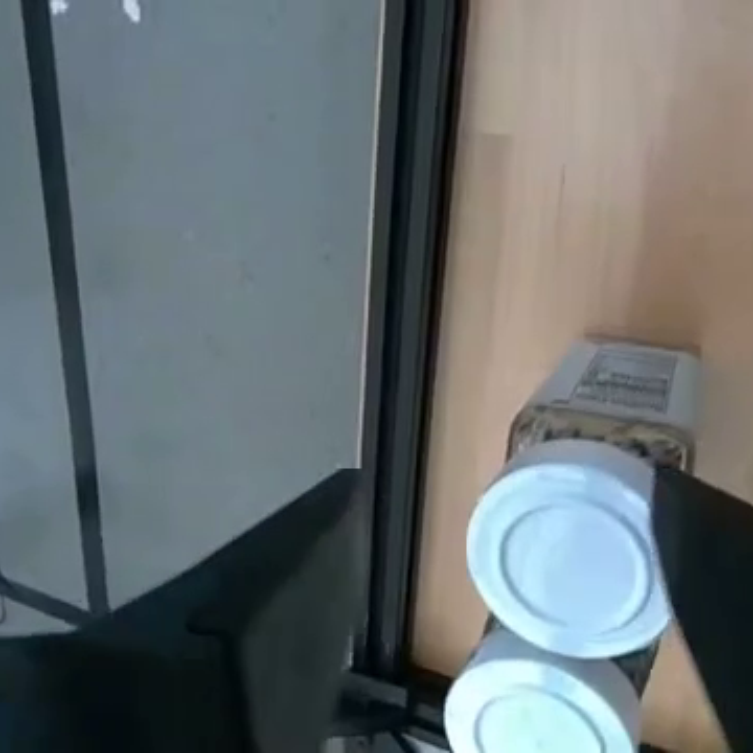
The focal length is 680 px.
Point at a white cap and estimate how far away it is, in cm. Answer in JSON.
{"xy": [563, 561], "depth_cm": 13.2}
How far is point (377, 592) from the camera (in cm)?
26.8
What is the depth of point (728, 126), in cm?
19.2
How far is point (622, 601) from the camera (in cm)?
13.0
